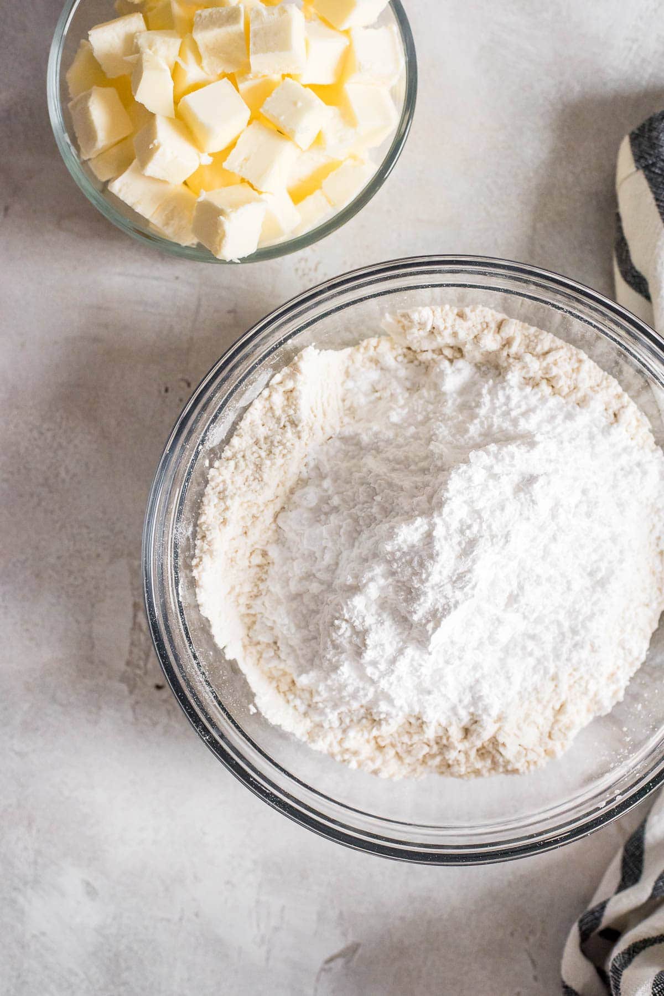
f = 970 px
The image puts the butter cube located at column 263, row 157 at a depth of 31.3 cm.
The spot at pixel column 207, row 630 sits 34.4 cm from the camera.
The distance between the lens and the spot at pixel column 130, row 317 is 37.3 cm.
